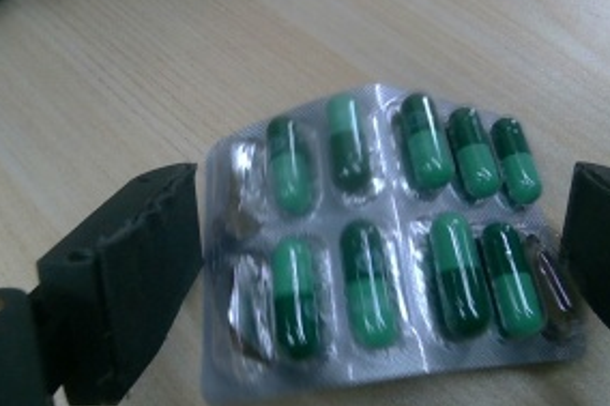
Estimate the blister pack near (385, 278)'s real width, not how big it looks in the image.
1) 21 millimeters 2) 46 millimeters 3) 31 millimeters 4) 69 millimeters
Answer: 4) 69 millimeters
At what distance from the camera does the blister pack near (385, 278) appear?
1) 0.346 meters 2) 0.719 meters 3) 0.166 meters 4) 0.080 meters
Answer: 4) 0.080 meters
